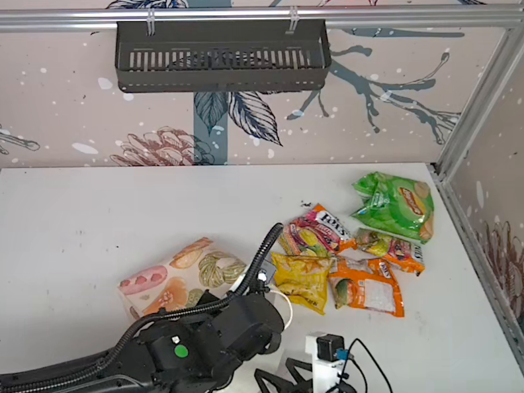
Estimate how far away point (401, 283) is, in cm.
101.7
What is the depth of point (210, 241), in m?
0.955
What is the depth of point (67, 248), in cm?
108.2
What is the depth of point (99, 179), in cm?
123.4
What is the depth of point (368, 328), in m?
0.953
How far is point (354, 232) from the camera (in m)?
1.099
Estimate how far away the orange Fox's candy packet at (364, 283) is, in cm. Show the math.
Endpoints: (328, 277), (400, 289)
Physical span: about 14.7 cm
Span in the image = sqrt((400 - 328)^2 + (289 - 277)^2) = 73 px
Focal length: about 480 px
Depth = focal length * physical span / span in the image = 480 * 14.7 / 73 = 96.7 cm
